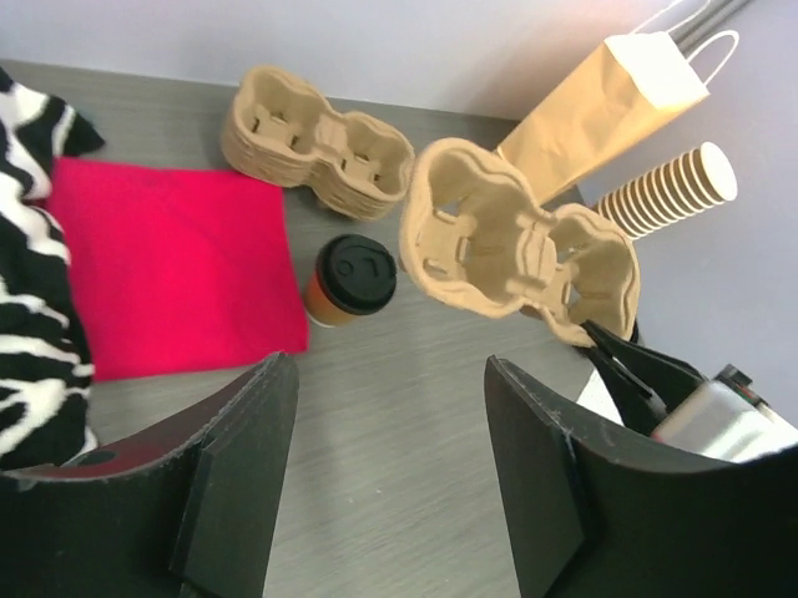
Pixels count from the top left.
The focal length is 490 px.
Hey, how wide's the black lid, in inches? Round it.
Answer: about 3 in
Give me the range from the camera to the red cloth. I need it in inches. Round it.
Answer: about 19 in
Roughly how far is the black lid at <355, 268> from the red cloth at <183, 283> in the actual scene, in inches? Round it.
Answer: about 7 in
